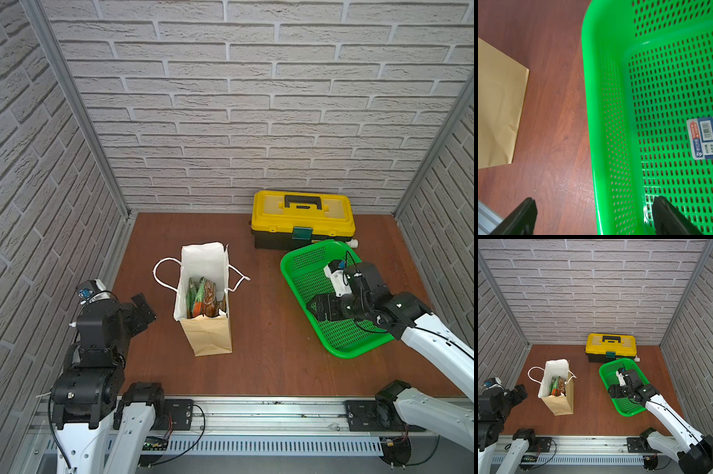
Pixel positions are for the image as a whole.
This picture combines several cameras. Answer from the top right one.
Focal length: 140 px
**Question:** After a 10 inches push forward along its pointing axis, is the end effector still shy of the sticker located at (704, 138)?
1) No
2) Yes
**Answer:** 1) No

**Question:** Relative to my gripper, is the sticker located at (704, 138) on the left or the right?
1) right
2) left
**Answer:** 1) right

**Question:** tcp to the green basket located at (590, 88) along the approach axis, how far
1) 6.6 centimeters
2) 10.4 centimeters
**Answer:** 2) 10.4 centimeters

